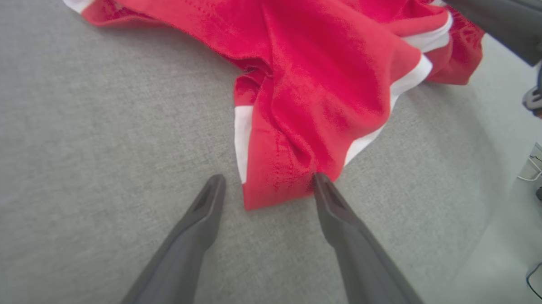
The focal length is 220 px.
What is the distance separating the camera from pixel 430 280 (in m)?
0.125

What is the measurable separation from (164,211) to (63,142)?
49 mm

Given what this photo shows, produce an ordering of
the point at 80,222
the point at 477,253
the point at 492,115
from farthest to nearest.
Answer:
the point at 492,115, the point at 477,253, the point at 80,222

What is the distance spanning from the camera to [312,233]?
0.355 ft

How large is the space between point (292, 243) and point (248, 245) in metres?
0.021

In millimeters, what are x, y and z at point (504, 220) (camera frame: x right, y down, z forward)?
(201, 58, 176)

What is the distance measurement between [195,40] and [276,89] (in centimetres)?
6.8

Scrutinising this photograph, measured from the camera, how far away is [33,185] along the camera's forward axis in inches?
3.01

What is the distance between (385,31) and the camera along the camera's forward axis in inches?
4.11

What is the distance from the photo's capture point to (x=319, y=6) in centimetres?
9.8

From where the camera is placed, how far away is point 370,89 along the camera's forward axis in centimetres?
11.0

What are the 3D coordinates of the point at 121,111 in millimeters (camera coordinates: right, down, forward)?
(-68, -18, 101)

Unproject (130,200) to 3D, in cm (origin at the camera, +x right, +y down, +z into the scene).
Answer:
(-5.5, 1.9, 8.6)

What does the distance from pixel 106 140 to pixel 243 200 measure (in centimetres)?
6.3

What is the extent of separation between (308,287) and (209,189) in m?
0.064

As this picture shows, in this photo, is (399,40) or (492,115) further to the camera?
(492,115)

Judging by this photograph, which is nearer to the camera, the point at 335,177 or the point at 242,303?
the point at 242,303

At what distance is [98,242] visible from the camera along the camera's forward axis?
7.6cm

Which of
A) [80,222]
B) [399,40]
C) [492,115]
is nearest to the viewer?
[80,222]

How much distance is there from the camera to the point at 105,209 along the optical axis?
0.267 ft

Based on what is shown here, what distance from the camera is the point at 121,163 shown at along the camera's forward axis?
3.57 inches

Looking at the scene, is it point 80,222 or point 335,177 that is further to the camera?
point 335,177

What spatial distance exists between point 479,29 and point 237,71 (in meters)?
0.193
